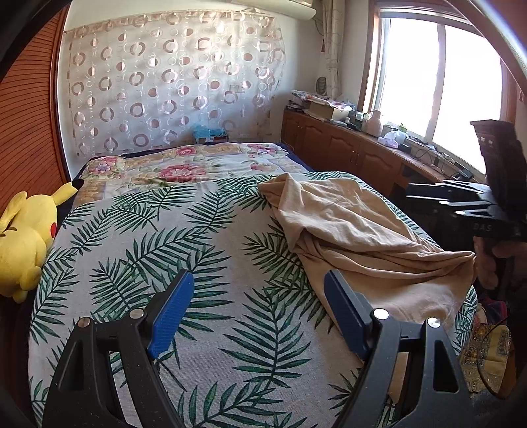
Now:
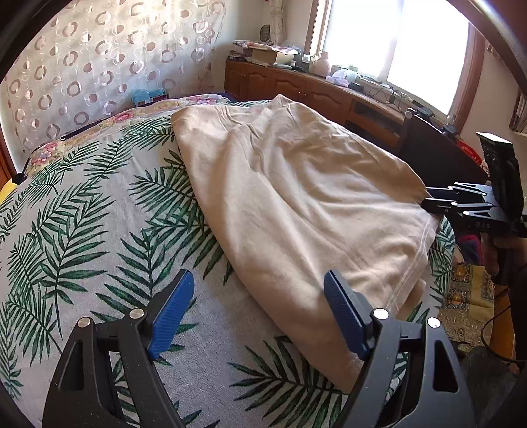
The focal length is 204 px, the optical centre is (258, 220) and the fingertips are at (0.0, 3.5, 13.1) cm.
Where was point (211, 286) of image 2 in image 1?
[319, 334]
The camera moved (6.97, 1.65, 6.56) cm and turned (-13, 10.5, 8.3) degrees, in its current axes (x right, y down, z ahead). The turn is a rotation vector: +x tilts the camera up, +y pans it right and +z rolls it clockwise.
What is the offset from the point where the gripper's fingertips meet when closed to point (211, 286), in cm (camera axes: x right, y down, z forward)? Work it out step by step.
Match in image 1: (319, 334)
Lens distortion: too large to triangulate
Depth ≈ 13.0 cm
Right of the camera ≈ -3.1 cm
Down from the camera ≈ 4.5 cm
Offset = (right, down, depth) - fingertips = (-3.1, 4.5, 13.0) - (0.0, 3.5, 13.1) = (-3.1, 1.0, -0.1) cm
Between the fingers? maybe
